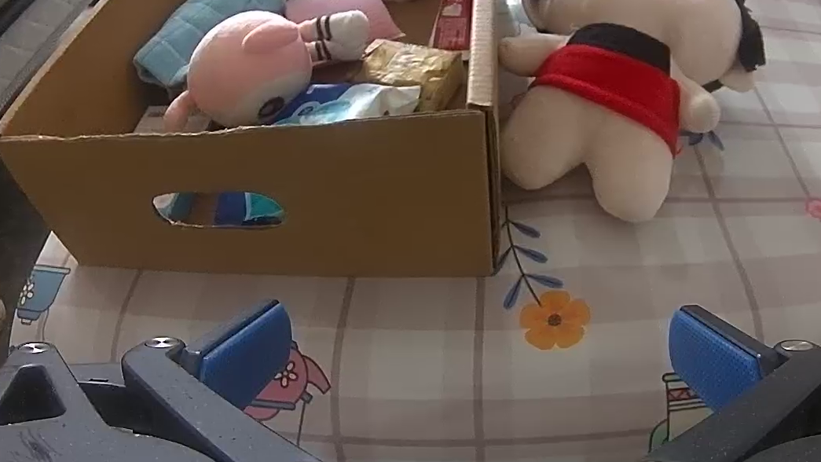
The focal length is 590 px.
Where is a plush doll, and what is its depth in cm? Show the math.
Pixel: (642, 29)
Endpoints: (530, 33), (716, 122)
Apparent span = √((716 - 530)² + (122 - 33)²) = 206 px
Real span ≈ 12.2 cm
Distance = focal length × real span / apparent span = 590 × 12.2 / 206 = 34.9 cm
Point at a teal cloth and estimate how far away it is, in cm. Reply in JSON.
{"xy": [162, 61], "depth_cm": 37.9}
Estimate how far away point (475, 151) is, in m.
0.247
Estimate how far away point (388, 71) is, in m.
0.396
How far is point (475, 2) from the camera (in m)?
0.297
